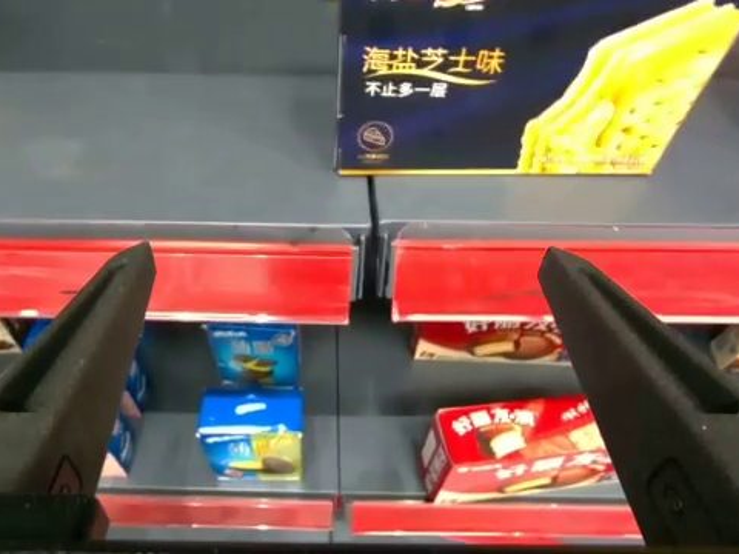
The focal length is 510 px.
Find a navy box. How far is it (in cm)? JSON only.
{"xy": [533, 85], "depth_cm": 21.2}
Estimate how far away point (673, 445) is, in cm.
7.8
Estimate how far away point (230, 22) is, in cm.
34.3
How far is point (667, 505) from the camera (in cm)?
7.9
